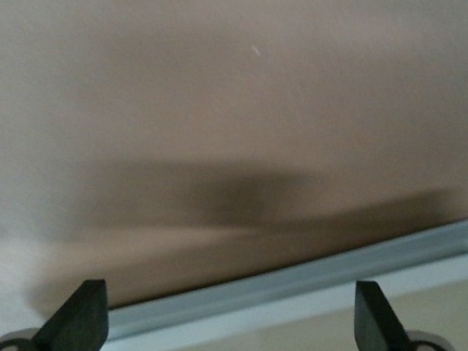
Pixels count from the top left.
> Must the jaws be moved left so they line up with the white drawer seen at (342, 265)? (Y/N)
N
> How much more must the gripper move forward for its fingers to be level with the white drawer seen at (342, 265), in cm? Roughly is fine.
4 cm
